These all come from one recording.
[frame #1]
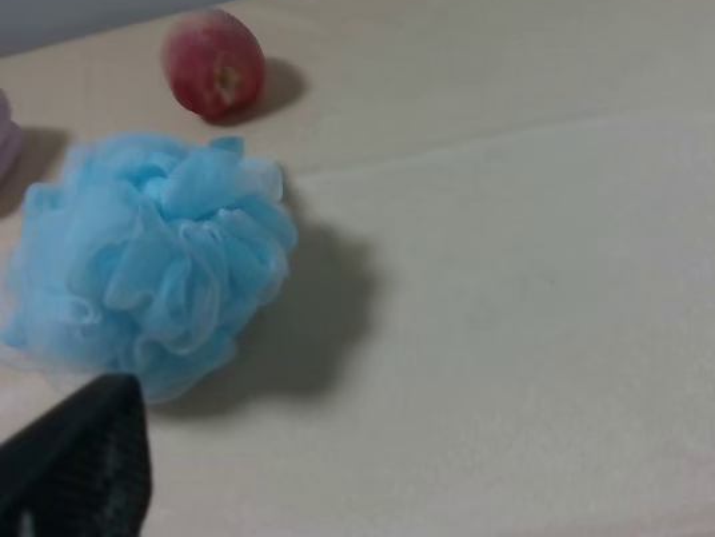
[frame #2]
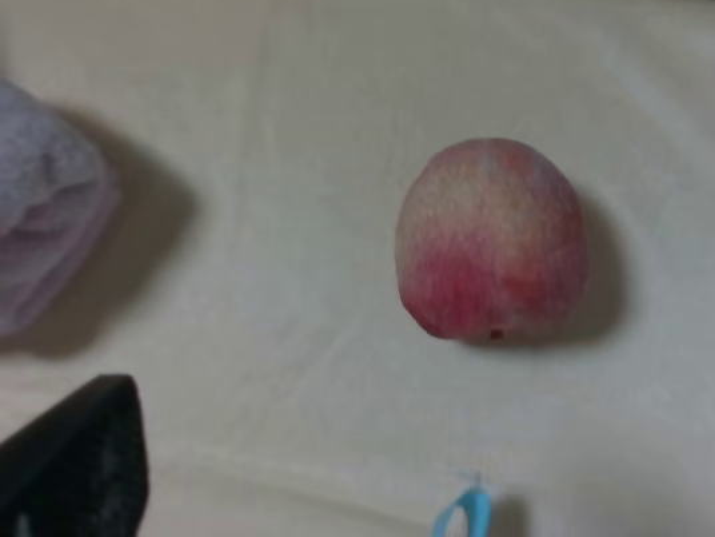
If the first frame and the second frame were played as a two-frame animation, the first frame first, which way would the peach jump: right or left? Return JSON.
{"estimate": "right"}
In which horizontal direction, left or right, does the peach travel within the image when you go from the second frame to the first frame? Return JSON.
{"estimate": "left"}
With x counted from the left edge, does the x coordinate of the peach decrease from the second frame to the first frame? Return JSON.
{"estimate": "yes"}
